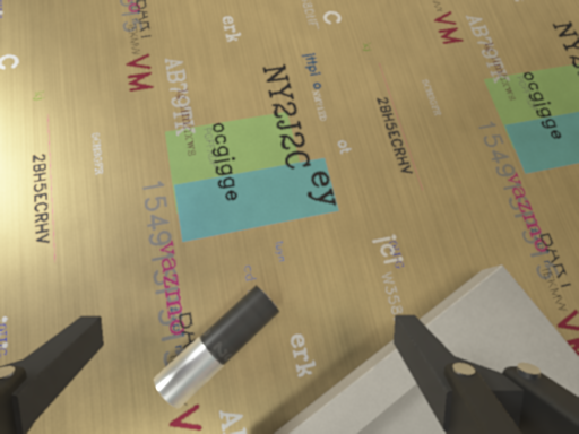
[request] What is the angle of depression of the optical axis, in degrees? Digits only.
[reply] 73
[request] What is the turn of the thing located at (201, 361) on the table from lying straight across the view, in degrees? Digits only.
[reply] 43
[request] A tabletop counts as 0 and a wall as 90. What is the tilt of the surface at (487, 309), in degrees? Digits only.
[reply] 0
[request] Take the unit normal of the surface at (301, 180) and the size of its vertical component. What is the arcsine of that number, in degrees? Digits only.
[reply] 90
